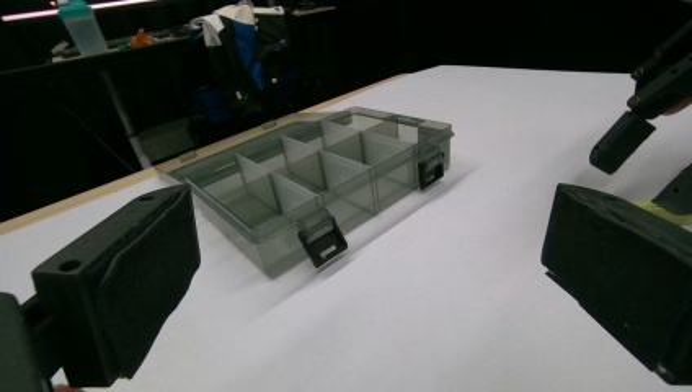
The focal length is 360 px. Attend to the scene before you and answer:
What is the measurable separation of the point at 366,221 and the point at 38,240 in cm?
29.7

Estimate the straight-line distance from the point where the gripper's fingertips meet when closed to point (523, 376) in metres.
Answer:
0.110

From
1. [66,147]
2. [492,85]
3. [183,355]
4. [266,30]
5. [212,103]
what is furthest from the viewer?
[66,147]

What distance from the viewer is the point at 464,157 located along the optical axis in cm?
34.5

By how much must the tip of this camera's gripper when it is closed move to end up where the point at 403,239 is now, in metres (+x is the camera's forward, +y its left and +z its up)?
(0.136, -0.030, -0.028)

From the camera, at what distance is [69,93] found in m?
1.584

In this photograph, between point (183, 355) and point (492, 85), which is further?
point (492, 85)

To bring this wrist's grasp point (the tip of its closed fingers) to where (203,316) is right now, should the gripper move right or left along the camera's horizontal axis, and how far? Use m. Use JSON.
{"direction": "left", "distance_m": 0.095}

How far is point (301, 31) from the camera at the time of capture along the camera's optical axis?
1119mm

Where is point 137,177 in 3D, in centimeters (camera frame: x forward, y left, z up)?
(41.6, 24.6, 2.3)

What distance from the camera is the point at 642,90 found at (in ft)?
0.765

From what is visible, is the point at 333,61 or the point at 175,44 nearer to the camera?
the point at 175,44

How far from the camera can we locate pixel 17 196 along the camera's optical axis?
1.491 m

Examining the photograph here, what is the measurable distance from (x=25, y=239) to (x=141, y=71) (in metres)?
1.579

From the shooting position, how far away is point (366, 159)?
33.1 cm

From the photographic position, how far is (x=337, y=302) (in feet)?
0.674

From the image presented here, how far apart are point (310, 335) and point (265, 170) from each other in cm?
14.2

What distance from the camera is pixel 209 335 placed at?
197mm

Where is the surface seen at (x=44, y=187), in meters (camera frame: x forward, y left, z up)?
(1.555, 1.334, 0.041)

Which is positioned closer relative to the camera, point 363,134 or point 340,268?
point 340,268

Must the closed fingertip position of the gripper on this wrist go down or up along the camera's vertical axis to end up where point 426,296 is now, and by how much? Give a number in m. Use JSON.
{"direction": "down", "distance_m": 0.055}

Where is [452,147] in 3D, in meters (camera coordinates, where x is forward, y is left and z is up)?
(0.369, -0.111, 0.050)

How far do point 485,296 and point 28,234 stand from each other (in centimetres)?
40.1

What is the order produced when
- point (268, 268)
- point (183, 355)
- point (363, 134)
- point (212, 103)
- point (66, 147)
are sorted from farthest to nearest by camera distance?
point (66, 147)
point (212, 103)
point (363, 134)
point (268, 268)
point (183, 355)

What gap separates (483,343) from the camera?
0.170 metres

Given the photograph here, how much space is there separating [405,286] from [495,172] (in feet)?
0.523

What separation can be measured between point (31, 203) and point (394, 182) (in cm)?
188.8
